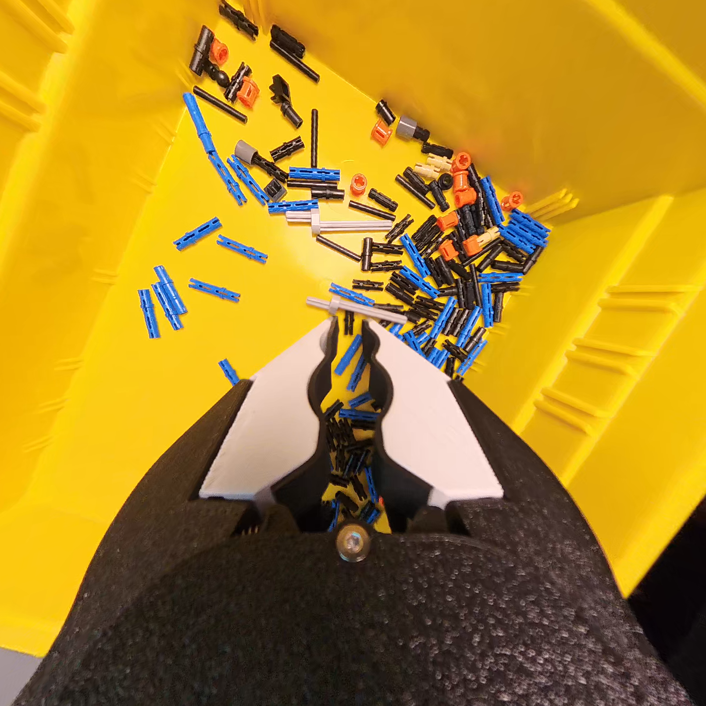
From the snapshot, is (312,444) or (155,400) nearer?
(312,444)

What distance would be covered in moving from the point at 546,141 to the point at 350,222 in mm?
84

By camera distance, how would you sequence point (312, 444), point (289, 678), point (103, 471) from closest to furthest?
point (289, 678) < point (312, 444) < point (103, 471)

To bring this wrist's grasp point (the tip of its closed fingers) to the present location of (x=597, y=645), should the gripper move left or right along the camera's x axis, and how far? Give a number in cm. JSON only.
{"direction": "right", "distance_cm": 3.4}

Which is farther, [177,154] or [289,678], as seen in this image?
[177,154]

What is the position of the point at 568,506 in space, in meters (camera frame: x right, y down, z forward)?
(0.045, 0.032, 0.061)

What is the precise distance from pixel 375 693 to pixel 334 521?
0.15 m

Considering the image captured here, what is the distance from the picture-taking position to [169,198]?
0.450 feet

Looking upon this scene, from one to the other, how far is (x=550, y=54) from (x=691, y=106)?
4.1 centimetres

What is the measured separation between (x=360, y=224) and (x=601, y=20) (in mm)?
93

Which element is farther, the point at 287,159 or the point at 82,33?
the point at 287,159

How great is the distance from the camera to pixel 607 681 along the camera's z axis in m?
0.04

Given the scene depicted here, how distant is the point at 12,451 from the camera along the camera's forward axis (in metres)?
0.14

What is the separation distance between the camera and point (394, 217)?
0.477 ft

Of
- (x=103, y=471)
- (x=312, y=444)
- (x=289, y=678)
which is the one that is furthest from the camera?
(x=103, y=471)

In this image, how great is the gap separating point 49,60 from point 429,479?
0.15 metres

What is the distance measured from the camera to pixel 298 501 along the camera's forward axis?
0.07m

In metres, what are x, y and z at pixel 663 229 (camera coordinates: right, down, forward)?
(0.114, -0.045, 0.109)

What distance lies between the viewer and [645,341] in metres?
0.10

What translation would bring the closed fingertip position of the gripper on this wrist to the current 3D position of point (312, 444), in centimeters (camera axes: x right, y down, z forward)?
(-1.0, 3.7, -7.9)

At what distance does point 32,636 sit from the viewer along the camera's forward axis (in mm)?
122

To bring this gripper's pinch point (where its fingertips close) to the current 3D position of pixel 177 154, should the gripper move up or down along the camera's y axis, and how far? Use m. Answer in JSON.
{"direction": "up", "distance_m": 0.075}

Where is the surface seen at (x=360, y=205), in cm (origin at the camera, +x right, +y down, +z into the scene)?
(0.4, -7.1, 14.2)

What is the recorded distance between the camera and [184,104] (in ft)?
0.43

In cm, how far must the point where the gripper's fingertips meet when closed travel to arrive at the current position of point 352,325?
0.2

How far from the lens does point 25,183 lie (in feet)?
0.30

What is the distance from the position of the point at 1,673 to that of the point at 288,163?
349 mm
